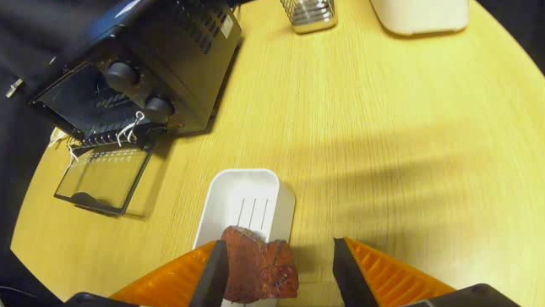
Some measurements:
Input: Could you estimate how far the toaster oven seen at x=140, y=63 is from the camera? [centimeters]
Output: 25.4 cm from the camera.
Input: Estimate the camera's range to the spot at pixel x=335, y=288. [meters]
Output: Looks like 0.197 m.
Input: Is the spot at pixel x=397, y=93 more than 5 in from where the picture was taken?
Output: yes
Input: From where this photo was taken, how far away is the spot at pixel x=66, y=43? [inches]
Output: 28.3 in.
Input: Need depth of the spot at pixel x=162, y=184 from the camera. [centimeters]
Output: Roughly 36.1 cm.
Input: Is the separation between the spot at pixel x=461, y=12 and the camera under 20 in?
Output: yes
